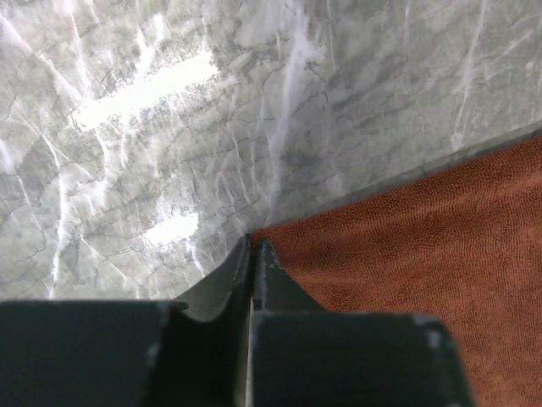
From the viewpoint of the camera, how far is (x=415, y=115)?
0.439ft

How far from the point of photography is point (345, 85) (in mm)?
127

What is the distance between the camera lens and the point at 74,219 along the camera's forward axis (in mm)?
143

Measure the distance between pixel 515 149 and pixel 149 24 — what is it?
0.154m

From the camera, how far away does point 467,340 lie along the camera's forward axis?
0.619ft

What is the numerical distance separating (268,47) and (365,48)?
1.43 inches

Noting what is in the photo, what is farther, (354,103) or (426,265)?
(426,265)

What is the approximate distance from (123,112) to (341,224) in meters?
0.102

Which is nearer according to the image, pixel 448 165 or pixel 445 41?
pixel 445 41

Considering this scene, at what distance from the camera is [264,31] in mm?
118

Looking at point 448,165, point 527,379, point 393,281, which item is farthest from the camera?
point 527,379

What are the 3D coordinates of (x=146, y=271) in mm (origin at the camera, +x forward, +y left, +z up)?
(156, 58, -31)

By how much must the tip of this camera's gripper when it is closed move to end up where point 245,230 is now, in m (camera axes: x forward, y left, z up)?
(0.001, 0.005, 0.007)

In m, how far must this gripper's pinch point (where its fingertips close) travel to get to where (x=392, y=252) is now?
0.064

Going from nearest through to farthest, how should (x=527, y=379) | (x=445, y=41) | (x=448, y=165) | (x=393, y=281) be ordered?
(x=445, y=41) < (x=448, y=165) < (x=393, y=281) < (x=527, y=379)

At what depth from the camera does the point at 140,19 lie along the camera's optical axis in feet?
0.375

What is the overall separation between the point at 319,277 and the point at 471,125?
0.094 m

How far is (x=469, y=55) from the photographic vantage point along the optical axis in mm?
126

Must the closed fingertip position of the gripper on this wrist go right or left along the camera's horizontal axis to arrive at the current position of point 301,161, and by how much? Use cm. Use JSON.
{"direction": "right", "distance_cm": 1.9}

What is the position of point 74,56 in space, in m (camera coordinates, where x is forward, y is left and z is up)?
(0.118, 0.070, 0.054)

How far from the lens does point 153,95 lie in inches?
4.91

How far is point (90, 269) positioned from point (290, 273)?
94mm

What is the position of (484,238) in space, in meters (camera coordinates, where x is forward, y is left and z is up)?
(0.154, -0.101, -0.015)

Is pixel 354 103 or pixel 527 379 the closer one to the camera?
pixel 354 103

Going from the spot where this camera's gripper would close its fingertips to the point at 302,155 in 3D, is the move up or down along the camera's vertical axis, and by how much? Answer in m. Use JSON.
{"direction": "up", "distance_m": 0.038}

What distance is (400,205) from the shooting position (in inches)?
5.79

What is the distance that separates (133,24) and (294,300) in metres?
0.107
